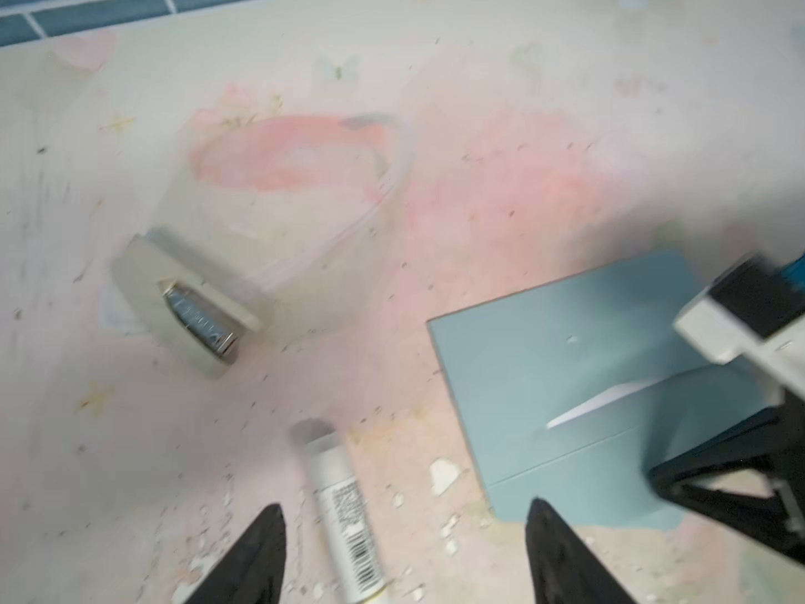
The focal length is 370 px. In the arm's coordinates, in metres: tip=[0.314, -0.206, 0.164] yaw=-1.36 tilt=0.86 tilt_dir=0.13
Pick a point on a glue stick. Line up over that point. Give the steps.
Glue stick: pixel (340, 508)
Spot straight below the gripper: (376, 489)
Gap right in the image ≈ -0.021 m
Gap up in the image ≈ -0.008 m
Image right, in the arm's axes = (cos(yaw), sin(yaw)) = (cos(-1.36), sin(-1.36)) = (0.209, -0.978)
Image up, in the arm's axes = (-sin(yaw), cos(yaw)) = (0.978, 0.209)
Move = gap right × image right + gap up × image up = -0.021 × (0.209, -0.978) + (-0.008) × (0.978, 0.209) = (-0.012, 0.019) m
New position = tip + move = (0.314, -0.206) + (-0.012, 0.019) = (0.302, -0.187) m
Length of the move = √((-0.012)² + 0.019²) = 0.022 m
Lined up before the move (within 0.02 m)? 0.022 ≥ 0.02, so no
